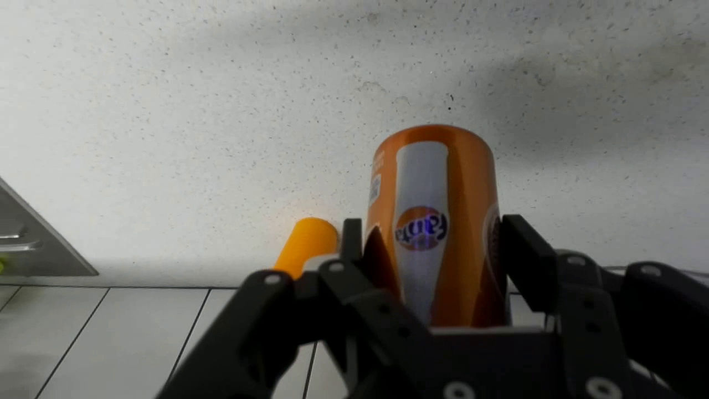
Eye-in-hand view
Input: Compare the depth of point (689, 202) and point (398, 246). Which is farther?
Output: point (689, 202)
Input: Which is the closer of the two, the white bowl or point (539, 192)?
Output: This image doesn't seem to have a white bowl in it.
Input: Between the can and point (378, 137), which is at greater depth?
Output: point (378, 137)
